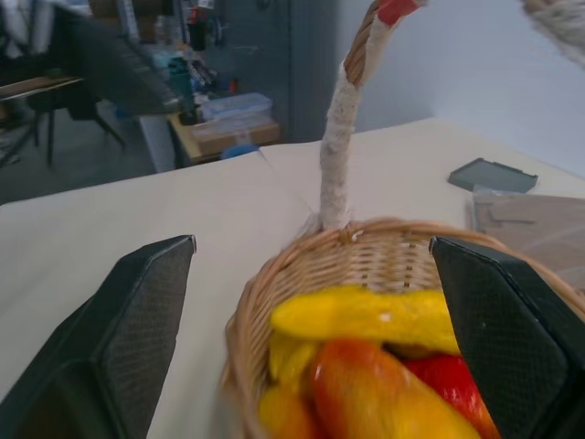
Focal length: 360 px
Operator: What's the distance to the yellow banana at <366, 316> from the camera position? I need it in centimetres. A rough figure will do. Digits only.
Robot: 23
Operator: Estimate the true distance between pixel <137, 338> and pixel <66, 35>. I need it in centimetres. A rough figure will do. Digits only.
Robot: 13
